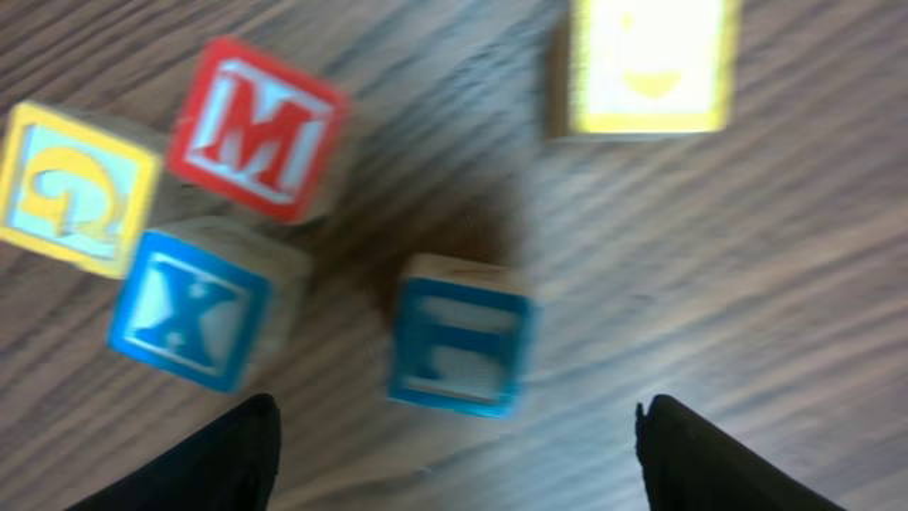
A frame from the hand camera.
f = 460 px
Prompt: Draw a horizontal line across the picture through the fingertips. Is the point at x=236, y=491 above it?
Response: no

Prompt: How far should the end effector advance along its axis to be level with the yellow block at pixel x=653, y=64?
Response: about 0.032 metres

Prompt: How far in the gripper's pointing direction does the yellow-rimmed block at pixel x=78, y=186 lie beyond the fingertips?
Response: about 0.023 metres

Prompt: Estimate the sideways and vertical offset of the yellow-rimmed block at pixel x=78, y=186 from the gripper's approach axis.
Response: left: 0.080 metres; up: 0.043 metres

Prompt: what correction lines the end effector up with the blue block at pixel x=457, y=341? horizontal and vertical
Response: right: 0.001 metres; up: 0.009 metres

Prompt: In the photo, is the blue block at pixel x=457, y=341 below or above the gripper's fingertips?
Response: above

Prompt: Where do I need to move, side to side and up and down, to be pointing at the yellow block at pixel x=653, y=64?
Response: right: 0.042 metres; up: 0.066 metres

